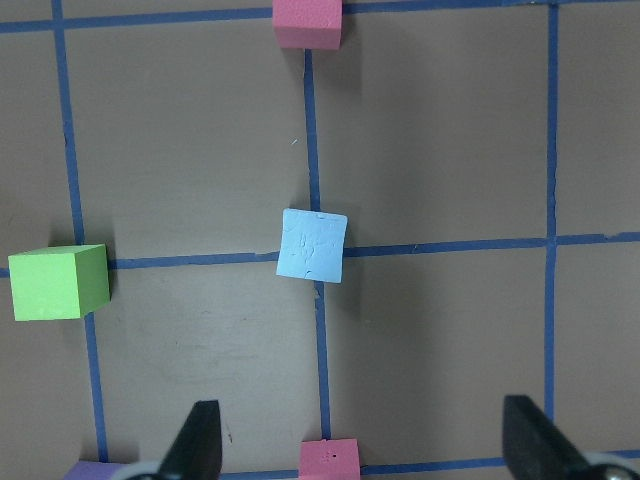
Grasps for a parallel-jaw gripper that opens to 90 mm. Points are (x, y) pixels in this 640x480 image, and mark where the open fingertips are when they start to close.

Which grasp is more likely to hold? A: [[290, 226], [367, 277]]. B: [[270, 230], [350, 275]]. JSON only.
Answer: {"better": "B", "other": "finger_hits_object"}

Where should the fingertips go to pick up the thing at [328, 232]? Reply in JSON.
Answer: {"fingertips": [[272, 238], [352, 247]]}

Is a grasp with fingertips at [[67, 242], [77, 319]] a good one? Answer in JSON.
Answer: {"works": true}

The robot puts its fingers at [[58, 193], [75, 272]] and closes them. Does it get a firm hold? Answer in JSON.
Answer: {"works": false, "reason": "finger_hits_object"}

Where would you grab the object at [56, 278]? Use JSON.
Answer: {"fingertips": [[36, 240], [88, 321]]}

